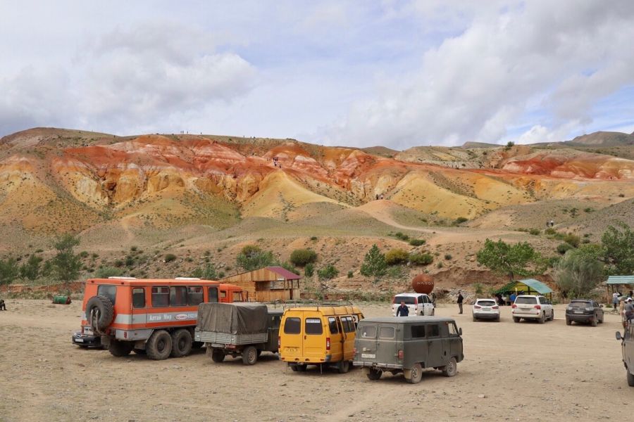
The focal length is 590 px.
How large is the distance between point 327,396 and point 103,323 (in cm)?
890

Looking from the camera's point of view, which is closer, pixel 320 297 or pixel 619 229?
pixel 320 297

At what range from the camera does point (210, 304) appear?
19.8 metres

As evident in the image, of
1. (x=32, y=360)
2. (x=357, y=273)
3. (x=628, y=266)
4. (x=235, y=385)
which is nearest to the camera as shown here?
(x=235, y=385)

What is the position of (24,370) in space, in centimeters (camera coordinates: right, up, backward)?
(-870, -474, -1756)

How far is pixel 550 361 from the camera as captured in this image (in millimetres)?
19328

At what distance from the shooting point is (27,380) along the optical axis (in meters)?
15.9

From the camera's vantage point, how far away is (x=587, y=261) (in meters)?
48.2

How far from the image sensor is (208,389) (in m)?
14.9

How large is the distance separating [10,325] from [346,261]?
51001mm

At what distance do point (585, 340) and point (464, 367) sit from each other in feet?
32.6

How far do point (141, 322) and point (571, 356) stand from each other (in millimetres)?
14860

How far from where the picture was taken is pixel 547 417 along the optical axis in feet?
38.5

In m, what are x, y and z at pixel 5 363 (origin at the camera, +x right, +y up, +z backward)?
(-9.85, -4.83, -18.72)

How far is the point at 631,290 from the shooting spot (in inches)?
1988

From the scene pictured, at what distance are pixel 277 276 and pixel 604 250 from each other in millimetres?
30488

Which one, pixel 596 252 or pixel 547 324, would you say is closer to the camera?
pixel 547 324

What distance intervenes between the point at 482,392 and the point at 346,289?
50545 mm

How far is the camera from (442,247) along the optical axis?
244 ft

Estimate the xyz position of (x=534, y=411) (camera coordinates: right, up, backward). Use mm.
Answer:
(4520, -4169, -12297)

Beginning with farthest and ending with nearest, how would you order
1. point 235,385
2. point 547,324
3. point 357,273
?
point 357,273, point 547,324, point 235,385

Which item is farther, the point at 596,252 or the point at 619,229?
the point at 619,229

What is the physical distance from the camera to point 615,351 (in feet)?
71.8
